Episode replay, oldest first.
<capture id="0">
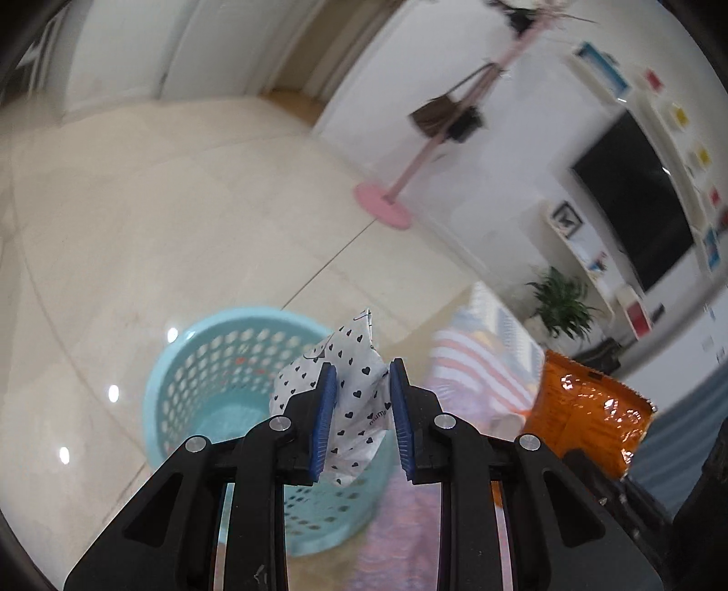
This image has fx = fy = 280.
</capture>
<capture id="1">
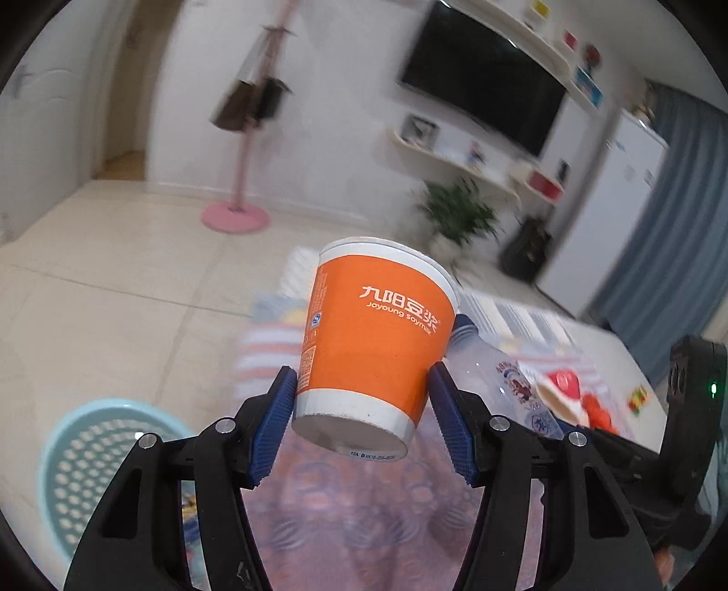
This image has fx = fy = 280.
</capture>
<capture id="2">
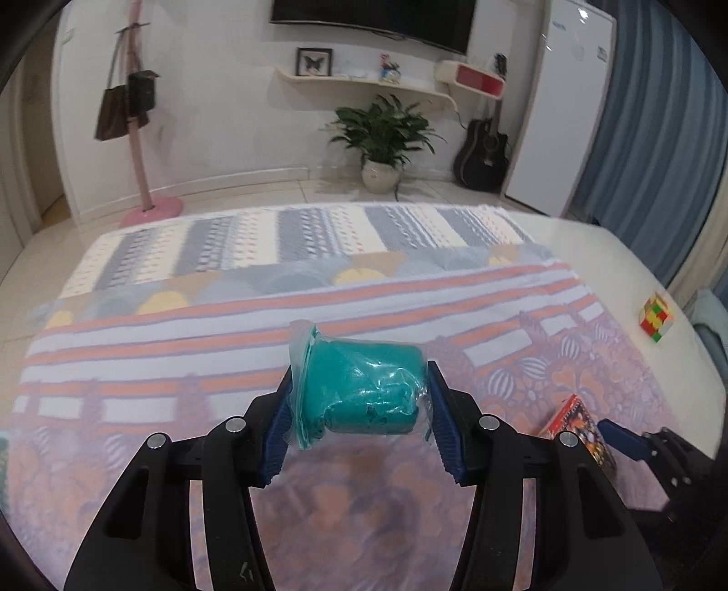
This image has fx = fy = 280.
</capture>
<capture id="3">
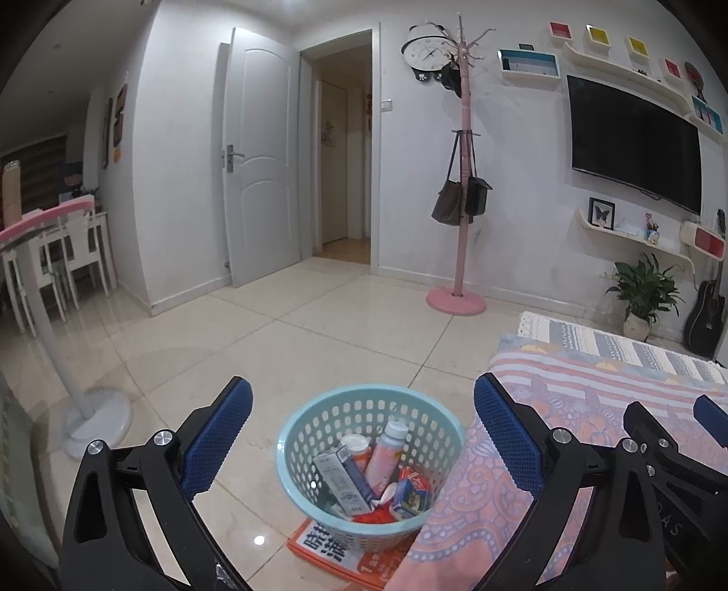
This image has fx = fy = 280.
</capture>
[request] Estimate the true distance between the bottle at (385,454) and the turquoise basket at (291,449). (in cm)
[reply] 16.6
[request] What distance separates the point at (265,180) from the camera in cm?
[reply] 192.0
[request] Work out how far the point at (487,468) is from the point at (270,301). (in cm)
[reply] 159.1
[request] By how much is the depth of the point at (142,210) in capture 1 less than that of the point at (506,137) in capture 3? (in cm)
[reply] 22.5
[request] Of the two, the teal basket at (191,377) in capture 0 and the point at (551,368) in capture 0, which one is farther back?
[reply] teal basket at (191,377) in capture 0
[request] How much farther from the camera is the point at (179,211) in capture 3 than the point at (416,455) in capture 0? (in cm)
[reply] 138.3
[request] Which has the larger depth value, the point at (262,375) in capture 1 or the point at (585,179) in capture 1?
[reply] point at (585,179) in capture 1
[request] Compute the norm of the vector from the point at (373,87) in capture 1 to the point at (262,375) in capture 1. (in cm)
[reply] 154.1
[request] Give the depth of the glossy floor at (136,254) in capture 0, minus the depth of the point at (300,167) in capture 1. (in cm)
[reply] -88.5
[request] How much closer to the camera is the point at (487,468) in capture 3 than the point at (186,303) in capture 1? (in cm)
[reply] 55.5
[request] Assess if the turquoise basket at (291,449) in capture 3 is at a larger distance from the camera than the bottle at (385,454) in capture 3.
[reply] Nope
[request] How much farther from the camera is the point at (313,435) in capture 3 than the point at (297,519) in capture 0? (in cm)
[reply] 17.8
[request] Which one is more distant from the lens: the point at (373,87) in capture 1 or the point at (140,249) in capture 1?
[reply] point at (373,87) in capture 1
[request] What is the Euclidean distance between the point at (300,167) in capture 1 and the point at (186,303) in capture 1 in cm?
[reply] 102.7
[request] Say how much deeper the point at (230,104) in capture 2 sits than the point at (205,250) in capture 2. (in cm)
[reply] 76.1
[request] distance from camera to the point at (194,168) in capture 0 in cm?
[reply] 86.0
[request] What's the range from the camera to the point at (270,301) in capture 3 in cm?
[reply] 165.3
